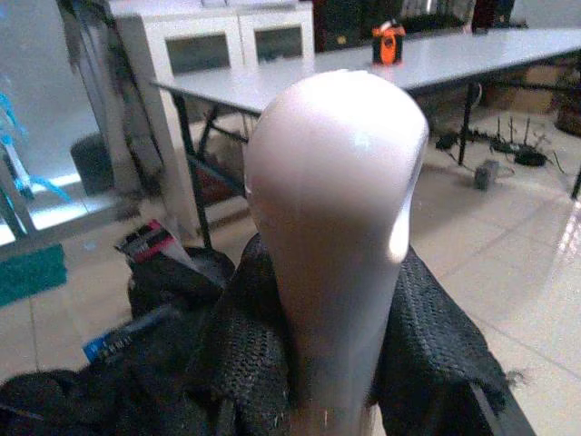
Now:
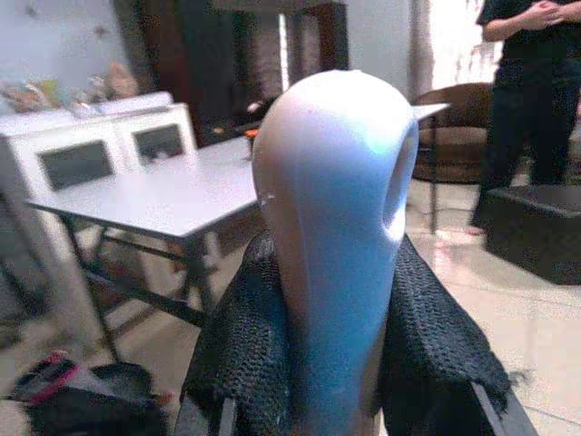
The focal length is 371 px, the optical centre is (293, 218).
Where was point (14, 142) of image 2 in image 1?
[147, 23]
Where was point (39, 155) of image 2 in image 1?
[166, 40]
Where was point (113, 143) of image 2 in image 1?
[235, 38]
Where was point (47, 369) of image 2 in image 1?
[149, 233]
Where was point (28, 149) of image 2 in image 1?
[158, 32]
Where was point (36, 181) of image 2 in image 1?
[161, 63]
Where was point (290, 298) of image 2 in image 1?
on the gripper
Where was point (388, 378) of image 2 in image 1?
on the gripper
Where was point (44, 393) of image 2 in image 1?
[145, 254]
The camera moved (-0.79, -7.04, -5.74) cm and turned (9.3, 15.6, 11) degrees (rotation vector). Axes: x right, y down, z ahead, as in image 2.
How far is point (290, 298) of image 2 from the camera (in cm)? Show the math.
Same point in image 1: it moves with the camera, so can't triangulate
Depth ≈ 6.2 cm
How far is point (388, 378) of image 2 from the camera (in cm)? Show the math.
Same point in image 1: it moves with the camera, so can't triangulate
Depth ≈ 6.8 cm
